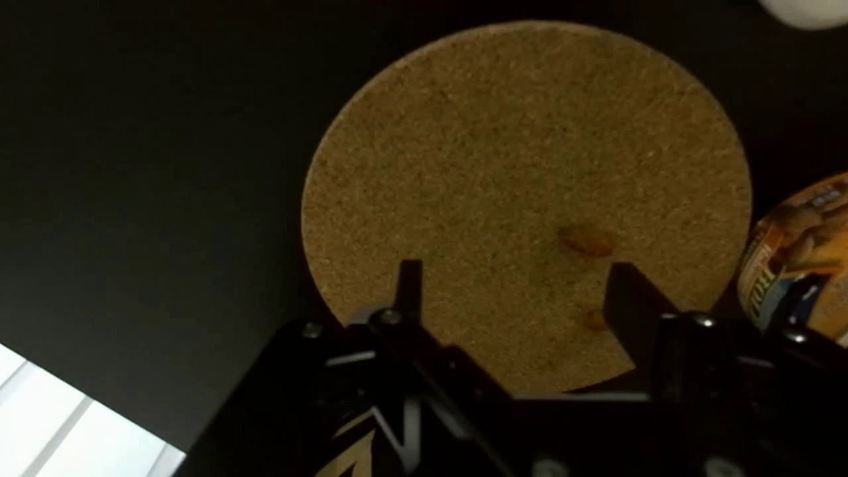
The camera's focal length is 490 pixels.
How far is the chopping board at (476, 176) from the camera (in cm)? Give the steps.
True size ~ 17.0 cm
Edge pixels: (335, 118), (728, 281)
Size in pixels = sqrt((728 - 335)**2 + (281 - 118)**2) = 425 px
Distance from the camera = focal length * true size / size in pixels = 490 * 17.0 / 425 = 19.6 cm
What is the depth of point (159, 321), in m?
0.25
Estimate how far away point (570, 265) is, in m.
0.20
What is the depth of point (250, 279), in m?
0.23
